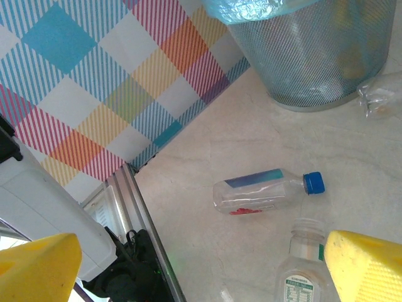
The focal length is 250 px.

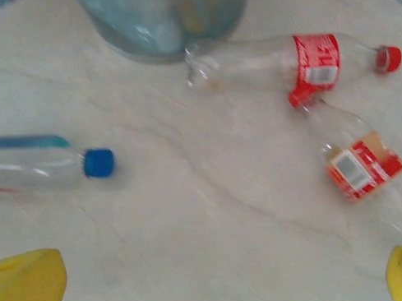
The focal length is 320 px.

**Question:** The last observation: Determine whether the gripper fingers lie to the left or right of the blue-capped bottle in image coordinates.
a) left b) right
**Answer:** b

